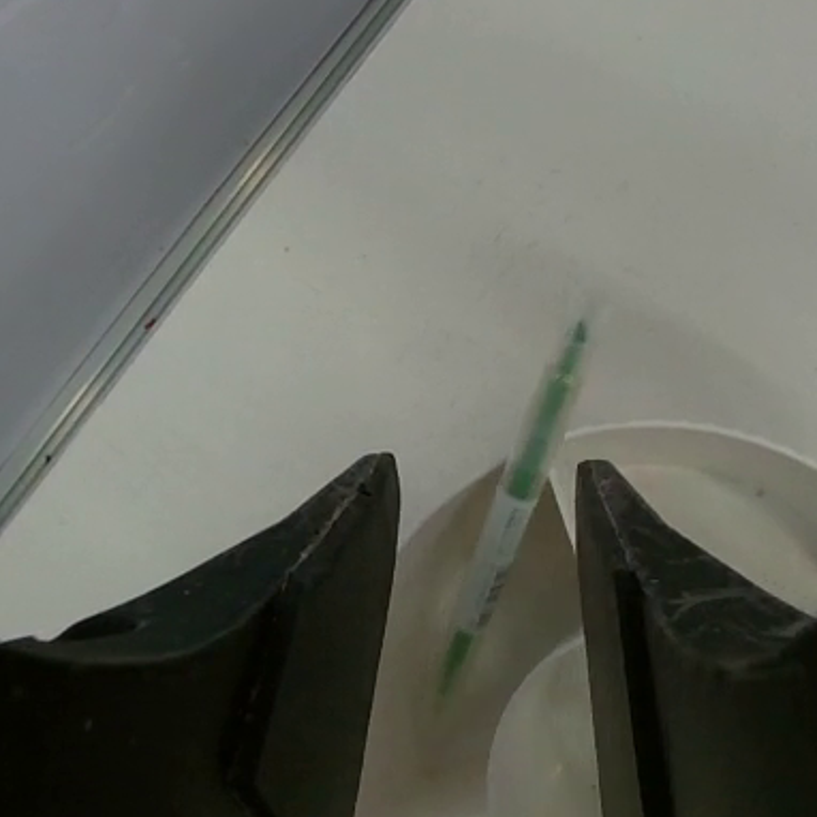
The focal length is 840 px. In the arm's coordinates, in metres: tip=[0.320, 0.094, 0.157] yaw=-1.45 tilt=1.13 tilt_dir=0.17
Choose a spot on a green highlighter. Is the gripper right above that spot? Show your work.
Green highlighter: at (518, 501)
Where the gripper would land: (515, 501)
Error right in the picture: about 0.001 m
Error up in the picture: about 0.000 m
Picture right, in the arm's axes = (cos(yaw), sin(yaw)) = (cos(-1.45), sin(-1.45)) = (0.121, -0.993)
Picture up, in the arm's axes = (-sin(yaw), cos(yaw)) = (0.993, 0.121)
Move = error right * picture right + error up * picture up = 0.001 * (0.121, -0.993) + 0.000 * (0.993, 0.121) = (0.000, -0.001) m
New position = tip + move = (0.320, 0.094) + (0.000, -0.001) = (0.320, 0.093) m
Distance to move = sqrt(0.000^2 + (-0.001)^2) = 0.001 m
Lined up (within 0.02 m)? 0.001 < 0.02, so yes
